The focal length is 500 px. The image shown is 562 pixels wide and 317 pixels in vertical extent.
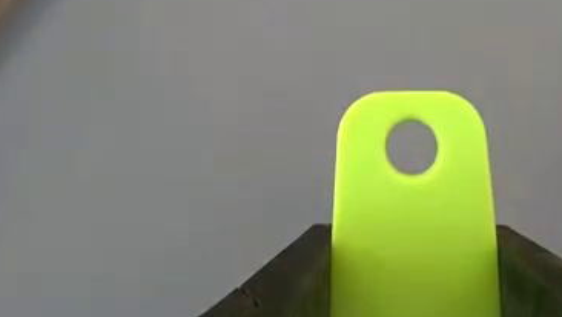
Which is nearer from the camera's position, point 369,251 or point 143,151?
point 369,251

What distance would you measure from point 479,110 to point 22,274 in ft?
0.552

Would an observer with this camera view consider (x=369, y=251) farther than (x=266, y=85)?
No

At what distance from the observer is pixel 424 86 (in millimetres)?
179

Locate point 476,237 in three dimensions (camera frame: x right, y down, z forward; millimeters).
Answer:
(38, 15, 92)

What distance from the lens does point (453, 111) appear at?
97mm

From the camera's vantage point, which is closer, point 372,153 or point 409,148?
point 372,153

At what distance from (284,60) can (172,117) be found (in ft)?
0.144

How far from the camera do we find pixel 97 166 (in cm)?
18.1

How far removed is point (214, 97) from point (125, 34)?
3.7 cm

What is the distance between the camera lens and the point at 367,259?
94 mm

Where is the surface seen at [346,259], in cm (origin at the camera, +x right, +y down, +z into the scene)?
(1.3, 1.9, 9.5)

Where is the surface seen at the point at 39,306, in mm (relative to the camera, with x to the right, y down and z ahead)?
(-79, 49, 179)

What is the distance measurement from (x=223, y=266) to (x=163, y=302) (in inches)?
0.90

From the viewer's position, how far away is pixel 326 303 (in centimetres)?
9.3

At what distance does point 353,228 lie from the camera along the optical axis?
96mm

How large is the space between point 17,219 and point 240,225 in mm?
73

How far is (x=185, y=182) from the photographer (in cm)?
18.0

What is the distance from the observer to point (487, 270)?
90 mm

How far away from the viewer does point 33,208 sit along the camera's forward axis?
0.181 m

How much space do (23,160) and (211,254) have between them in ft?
0.227
